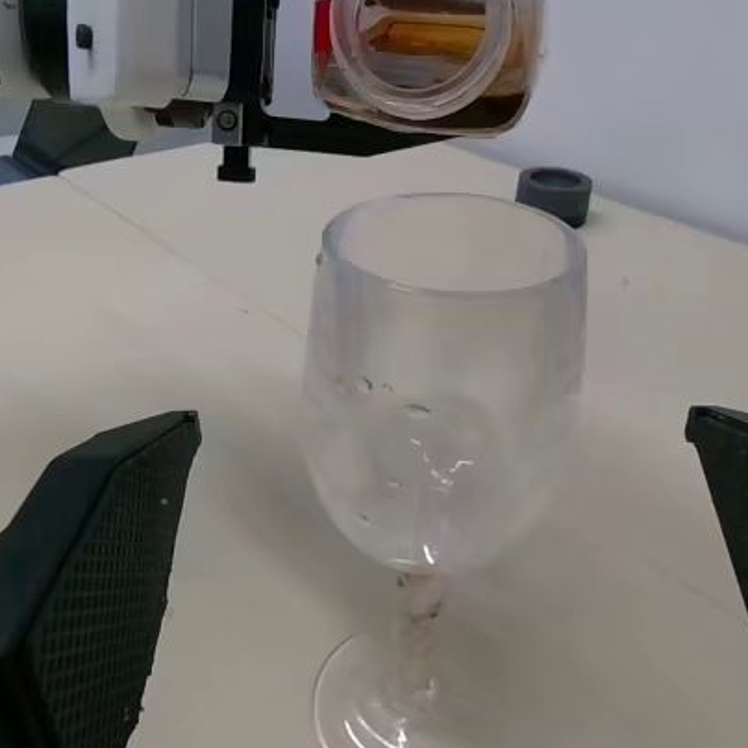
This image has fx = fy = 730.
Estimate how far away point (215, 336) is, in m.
0.462
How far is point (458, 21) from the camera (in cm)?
17.3
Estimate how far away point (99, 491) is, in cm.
7.2
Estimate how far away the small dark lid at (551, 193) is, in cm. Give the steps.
Physical size ≈ 6.5 cm
Endpoints: (519, 185), (589, 203)
Size in the image = sqrt((589 - 519)^2 + (203 - 185)^2) = 72 px
Depth = focal length * physical size / size in the image = 730 * 6.5 / 72 = 65.9 cm
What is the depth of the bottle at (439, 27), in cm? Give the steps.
Physical size ≈ 5.5 cm
Endpoints: (315, 20), (540, 34)
Size in the image = sqrt((540 - 315)^2 + (34 - 20)^2) = 225 px
Depth = focal length * physical size / size in the image = 730 * 5.5 / 225 = 17.8 cm
